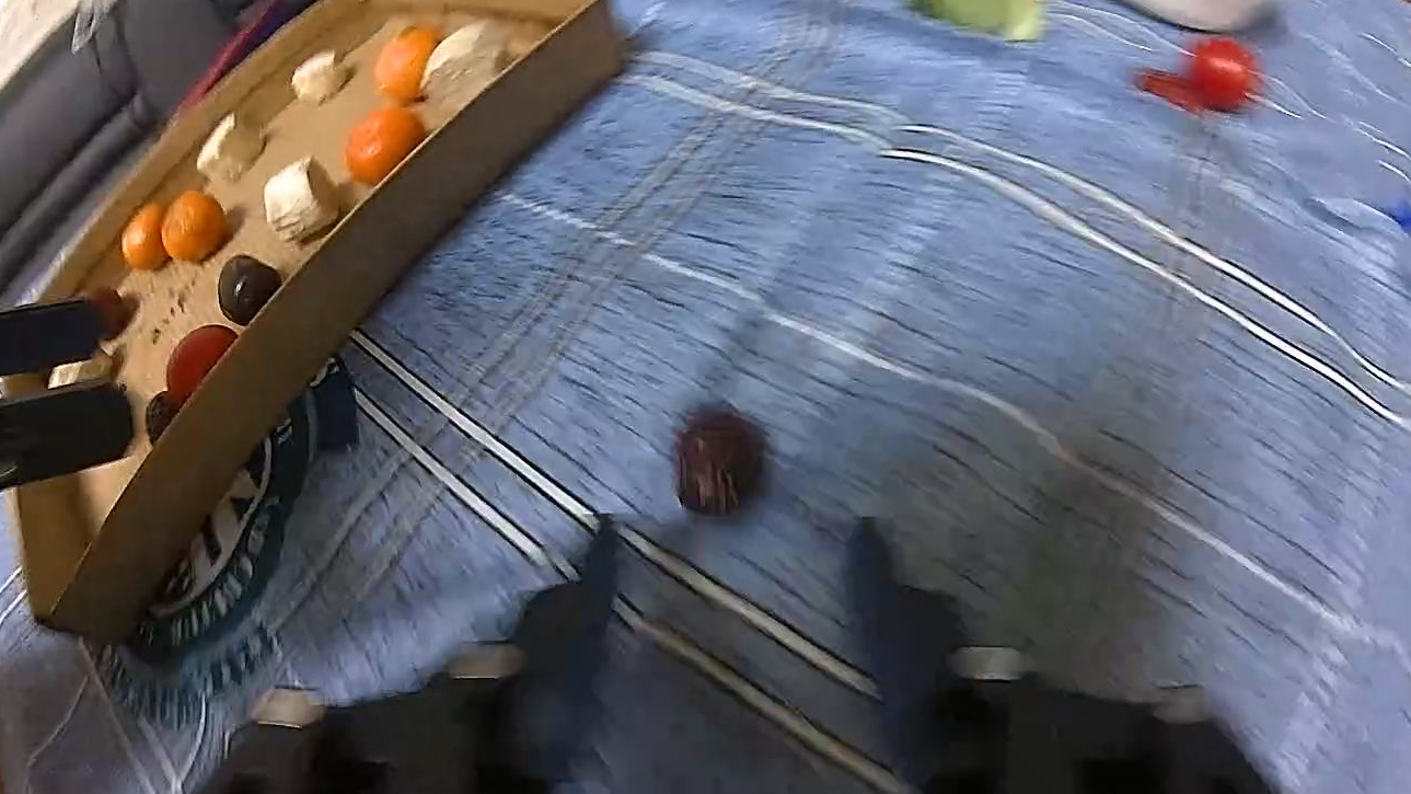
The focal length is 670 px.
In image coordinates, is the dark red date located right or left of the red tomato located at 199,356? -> Right
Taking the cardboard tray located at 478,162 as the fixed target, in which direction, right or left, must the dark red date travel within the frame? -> Left
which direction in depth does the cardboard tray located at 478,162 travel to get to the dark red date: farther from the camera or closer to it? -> Closer
